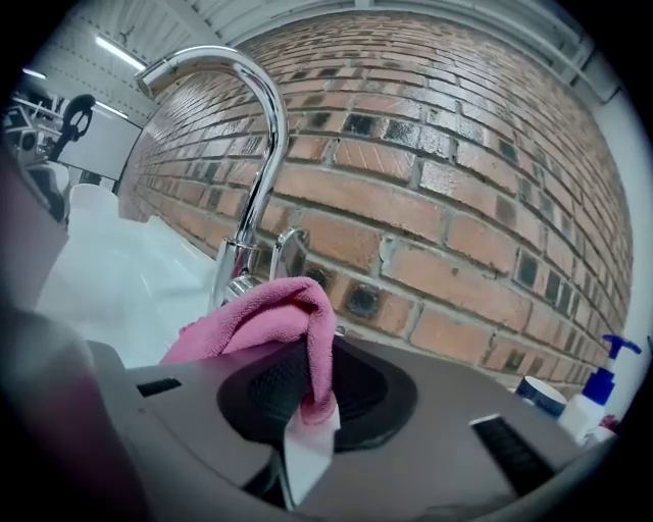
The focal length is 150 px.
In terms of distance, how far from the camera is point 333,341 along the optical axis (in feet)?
0.29

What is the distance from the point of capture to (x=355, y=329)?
179mm

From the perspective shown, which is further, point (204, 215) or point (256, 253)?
point (204, 215)

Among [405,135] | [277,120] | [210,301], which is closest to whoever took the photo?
[277,120]

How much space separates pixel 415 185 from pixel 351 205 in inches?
3.49

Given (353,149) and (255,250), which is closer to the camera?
(255,250)

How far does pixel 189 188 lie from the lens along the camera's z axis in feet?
1.00

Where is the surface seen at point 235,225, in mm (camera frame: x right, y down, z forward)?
(-152, -58, 242)

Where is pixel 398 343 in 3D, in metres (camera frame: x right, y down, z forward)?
(0.092, 0.102, 0.163)

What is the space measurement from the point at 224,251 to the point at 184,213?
0.31m

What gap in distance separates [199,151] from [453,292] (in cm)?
63.2

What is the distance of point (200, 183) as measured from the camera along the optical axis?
28.8 cm

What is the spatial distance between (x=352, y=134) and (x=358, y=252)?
0.18 metres

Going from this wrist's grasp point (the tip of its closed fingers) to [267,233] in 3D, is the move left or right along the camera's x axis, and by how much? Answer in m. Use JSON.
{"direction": "left", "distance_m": 0.076}

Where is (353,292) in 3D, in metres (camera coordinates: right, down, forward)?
(0.037, 0.040, 0.183)

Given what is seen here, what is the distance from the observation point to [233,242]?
141 millimetres

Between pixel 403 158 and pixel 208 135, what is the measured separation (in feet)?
1.67

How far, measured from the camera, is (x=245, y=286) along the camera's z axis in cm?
13.5

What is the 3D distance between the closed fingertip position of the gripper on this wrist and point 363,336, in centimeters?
10.0

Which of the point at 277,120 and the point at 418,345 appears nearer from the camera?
the point at 277,120

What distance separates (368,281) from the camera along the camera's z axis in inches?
7.04

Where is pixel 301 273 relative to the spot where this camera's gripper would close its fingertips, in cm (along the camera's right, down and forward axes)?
(-2.1, -3.4, 9.5)

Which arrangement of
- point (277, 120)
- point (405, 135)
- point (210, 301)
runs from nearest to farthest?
point (277, 120), point (210, 301), point (405, 135)

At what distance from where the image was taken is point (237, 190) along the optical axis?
9.74 inches

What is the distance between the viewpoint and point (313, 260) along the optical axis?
19.9 centimetres

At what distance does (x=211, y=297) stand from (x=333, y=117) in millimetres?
319

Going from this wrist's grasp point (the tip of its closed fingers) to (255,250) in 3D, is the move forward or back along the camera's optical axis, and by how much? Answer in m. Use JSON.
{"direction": "forward", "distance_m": 0.043}
